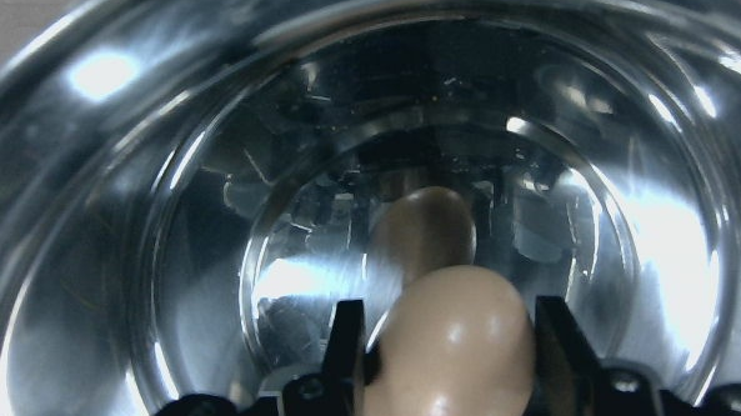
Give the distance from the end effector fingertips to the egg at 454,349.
Estimated at 27 millimeters.
